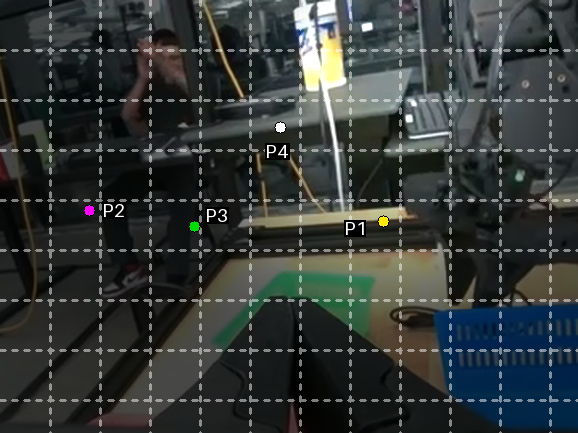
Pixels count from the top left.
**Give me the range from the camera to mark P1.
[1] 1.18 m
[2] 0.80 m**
2

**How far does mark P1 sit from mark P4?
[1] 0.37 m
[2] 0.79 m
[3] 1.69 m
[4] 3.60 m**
1

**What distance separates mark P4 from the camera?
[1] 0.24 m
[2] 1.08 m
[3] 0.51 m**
2

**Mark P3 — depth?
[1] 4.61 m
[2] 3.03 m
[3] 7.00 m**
2

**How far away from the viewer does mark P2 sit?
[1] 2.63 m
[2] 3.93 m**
2

